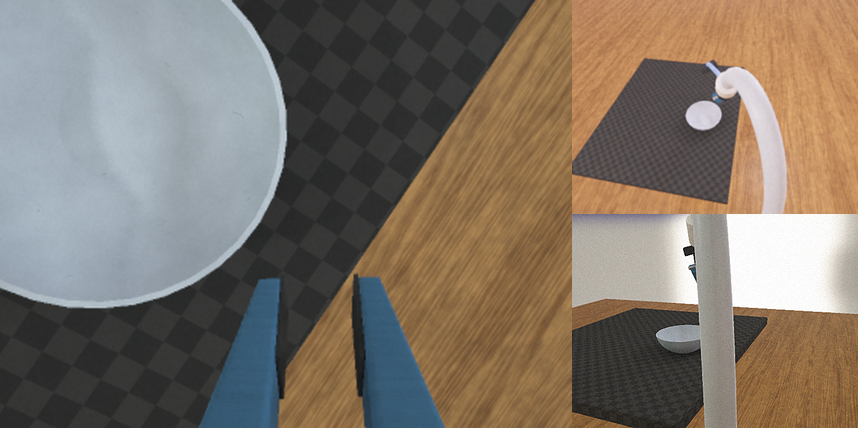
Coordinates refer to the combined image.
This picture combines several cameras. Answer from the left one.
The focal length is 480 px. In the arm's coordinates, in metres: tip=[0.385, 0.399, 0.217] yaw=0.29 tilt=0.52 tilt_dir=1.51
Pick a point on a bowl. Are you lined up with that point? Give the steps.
Bowl: at (85, 123)
Spot straight below the gripper: (269, 187)
Gap right in the image ≈ -0.092 m
Gap up in the image ≈ 0.039 m
Image right, in the arm's axes = (cos(yaw), sin(yaw)) = (cos(0.29), sin(0.29)) = (0.958, 0.286)
Image up, in the arm's axes = (-sin(yaw), cos(yaw)) = (-0.286, 0.958)
Move = gap right * image right + gap up * image up = -0.092 * (0.958, 0.286) + 0.039 * (-0.286, 0.958) = (-0.099, 0.011) m
New position = tip + move = (0.385, 0.399) + (-0.099, 0.011) = (0.286, 0.410) m
Length of the move = sqrt((-0.099)^2 + 0.011^2) = 0.100 m
Lined up (within 0.02 m)? 0.100 >= 0.02, so no
